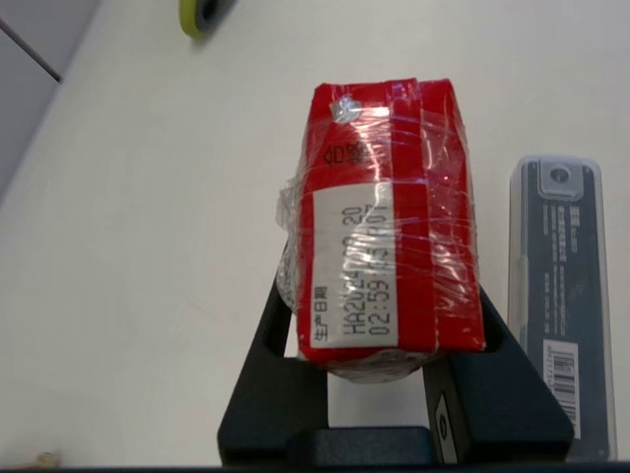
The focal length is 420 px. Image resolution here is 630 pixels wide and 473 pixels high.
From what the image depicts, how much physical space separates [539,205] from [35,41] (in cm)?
28.6

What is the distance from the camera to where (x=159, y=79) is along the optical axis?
26.1cm

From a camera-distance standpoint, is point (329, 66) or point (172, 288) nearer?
point (172, 288)

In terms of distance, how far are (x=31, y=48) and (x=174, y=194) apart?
0.407ft

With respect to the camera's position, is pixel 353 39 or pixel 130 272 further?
pixel 353 39

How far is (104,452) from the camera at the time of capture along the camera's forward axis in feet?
0.629

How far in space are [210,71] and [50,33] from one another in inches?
3.91

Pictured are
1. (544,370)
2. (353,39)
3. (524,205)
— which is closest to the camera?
(544,370)

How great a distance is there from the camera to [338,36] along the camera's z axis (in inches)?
9.69

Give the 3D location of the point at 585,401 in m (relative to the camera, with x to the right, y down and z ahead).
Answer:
(0.100, 0.061, 0.150)

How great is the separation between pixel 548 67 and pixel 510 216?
0.294 ft

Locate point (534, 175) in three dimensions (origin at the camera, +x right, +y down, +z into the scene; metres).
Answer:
(0.097, -0.027, 0.181)

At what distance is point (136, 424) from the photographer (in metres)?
0.193

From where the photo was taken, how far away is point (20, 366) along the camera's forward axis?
213mm

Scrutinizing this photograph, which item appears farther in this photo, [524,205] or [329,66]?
[329,66]

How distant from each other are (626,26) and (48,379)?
343 mm

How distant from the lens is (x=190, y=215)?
225mm

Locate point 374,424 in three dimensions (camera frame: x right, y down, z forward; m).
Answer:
(0.025, 0.080, 0.177)

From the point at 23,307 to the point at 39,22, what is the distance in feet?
0.536

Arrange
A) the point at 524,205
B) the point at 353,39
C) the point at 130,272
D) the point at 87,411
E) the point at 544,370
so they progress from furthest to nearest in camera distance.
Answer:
the point at 353,39
the point at 130,272
the point at 87,411
the point at 524,205
the point at 544,370

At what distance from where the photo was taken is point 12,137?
250 mm

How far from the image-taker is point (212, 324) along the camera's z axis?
0.665 ft

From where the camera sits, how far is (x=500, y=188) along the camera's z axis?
0.649ft
